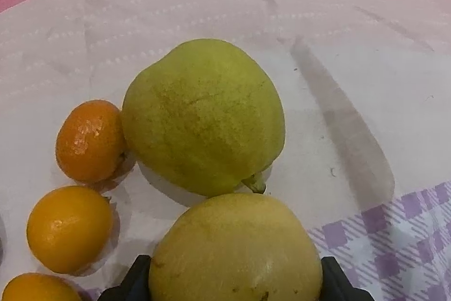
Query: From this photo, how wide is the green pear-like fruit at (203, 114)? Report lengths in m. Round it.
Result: 0.06 m
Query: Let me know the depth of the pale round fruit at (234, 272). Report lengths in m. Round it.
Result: 0.09 m
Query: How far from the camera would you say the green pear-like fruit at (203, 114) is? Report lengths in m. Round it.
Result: 0.09 m
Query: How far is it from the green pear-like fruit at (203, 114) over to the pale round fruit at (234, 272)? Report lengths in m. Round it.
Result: 0.05 m
